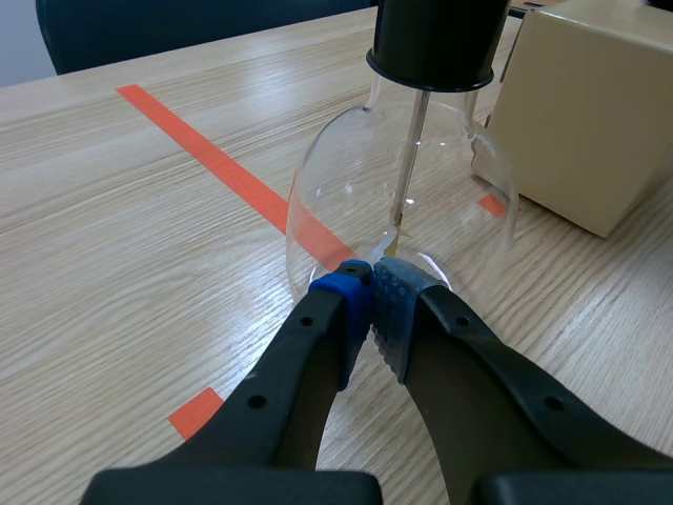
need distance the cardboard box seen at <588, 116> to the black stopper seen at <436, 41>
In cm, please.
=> 15.7 centimetres
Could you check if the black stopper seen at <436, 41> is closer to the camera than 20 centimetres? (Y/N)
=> Y
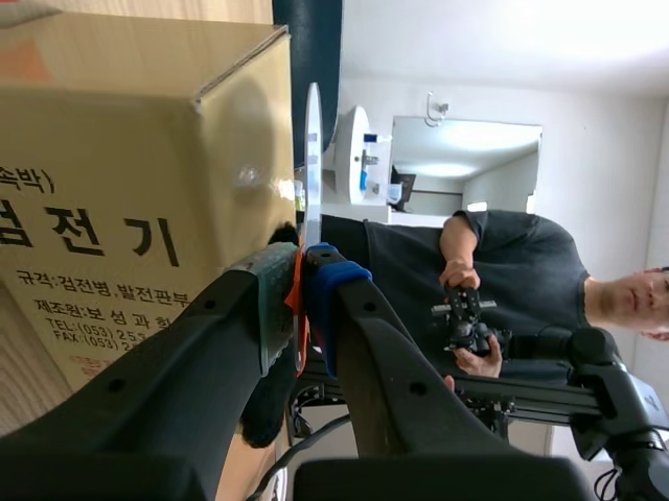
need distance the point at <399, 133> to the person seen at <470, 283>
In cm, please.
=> 218.2 centimetres
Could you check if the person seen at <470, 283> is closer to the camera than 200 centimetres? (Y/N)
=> Y
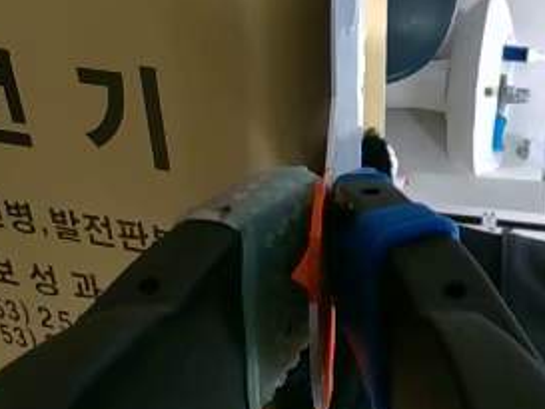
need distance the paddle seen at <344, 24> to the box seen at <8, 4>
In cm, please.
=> 5.8 centimetres
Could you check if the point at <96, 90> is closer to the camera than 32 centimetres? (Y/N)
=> Y
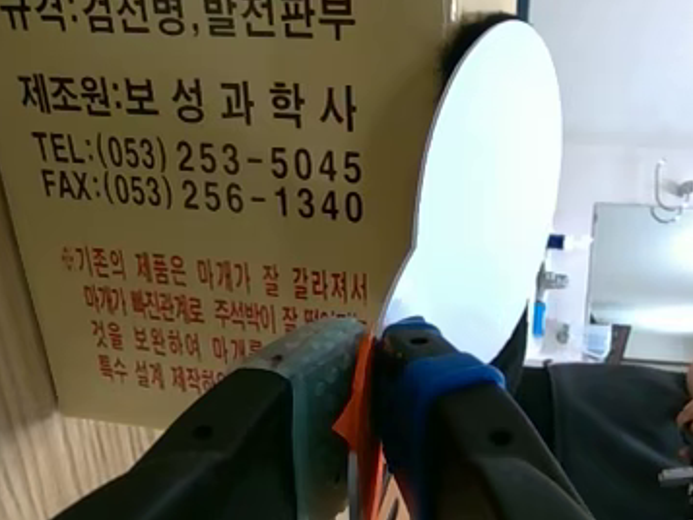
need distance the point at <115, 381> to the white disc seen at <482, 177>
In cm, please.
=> 10.3 centimetres
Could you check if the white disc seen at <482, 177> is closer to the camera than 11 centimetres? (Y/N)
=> N
